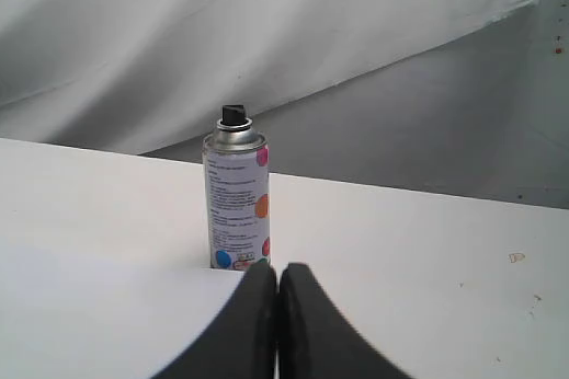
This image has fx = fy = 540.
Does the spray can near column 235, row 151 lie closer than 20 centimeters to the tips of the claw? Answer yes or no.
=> No
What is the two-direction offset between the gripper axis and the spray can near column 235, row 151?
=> Left: 2.7 centimeters, down: 6.5 centimeters
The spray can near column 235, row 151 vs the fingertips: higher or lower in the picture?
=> Higher
